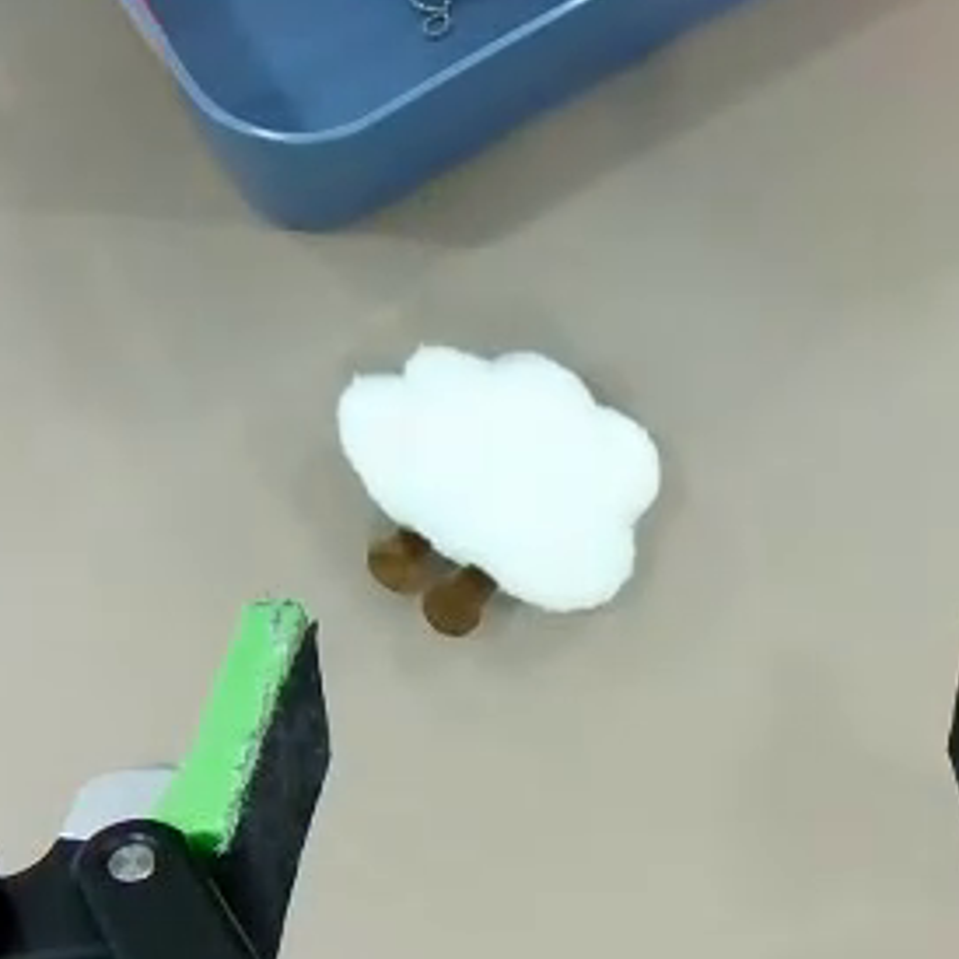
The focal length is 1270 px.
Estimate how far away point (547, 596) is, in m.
0.385
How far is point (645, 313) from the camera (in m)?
0.448
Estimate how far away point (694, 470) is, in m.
0.435
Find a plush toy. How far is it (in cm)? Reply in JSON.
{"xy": [495, 474], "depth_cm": 38.0}
